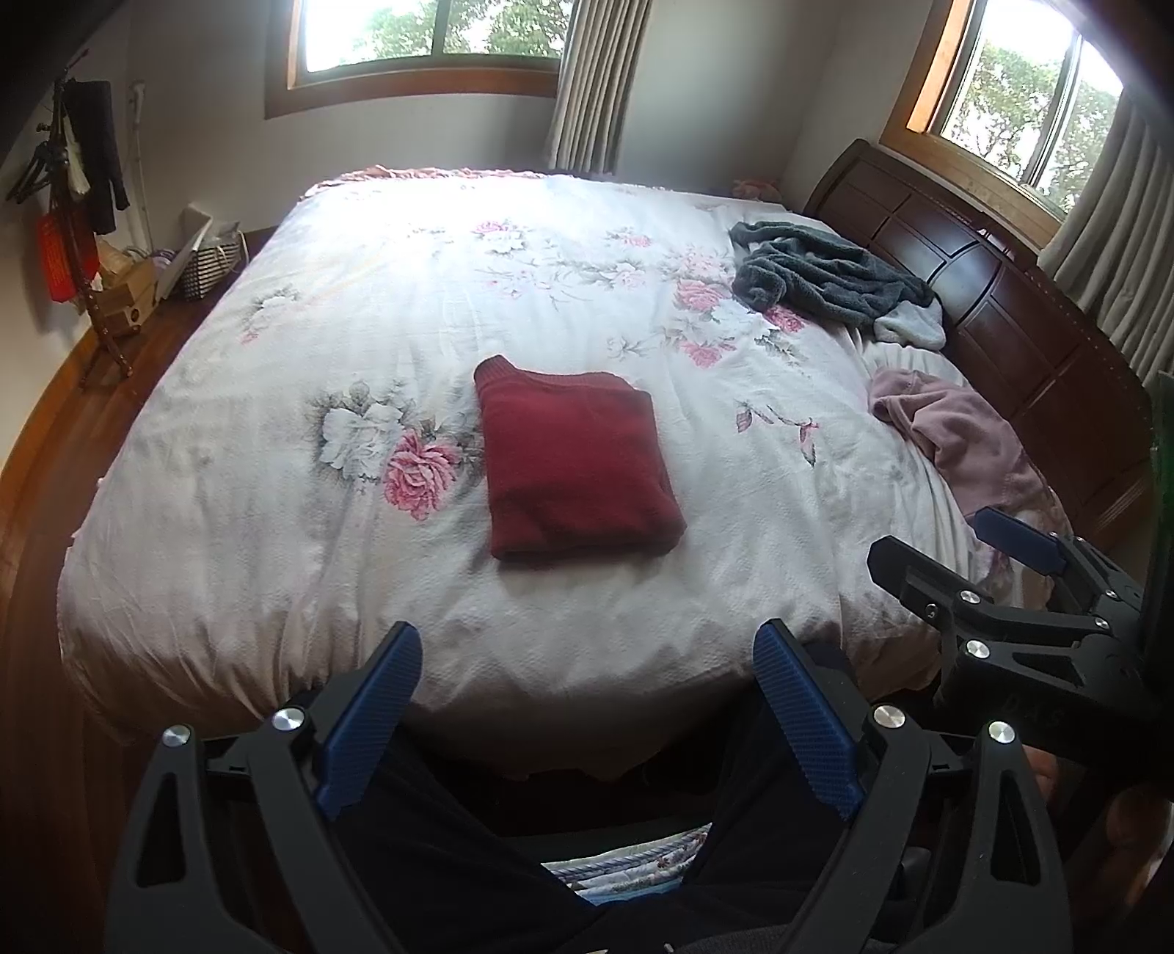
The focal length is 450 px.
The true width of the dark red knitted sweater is 22.7 cm.
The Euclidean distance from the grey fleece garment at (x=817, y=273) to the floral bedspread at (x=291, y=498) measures 118.7 cm.
